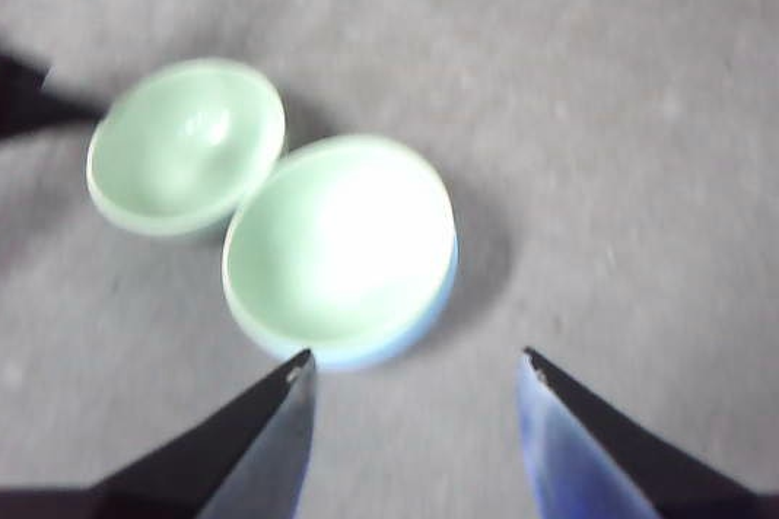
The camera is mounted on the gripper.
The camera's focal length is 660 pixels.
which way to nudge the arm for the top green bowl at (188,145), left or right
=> Left
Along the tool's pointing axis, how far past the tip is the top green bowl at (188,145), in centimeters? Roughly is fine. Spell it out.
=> Thirty-seven centimetres
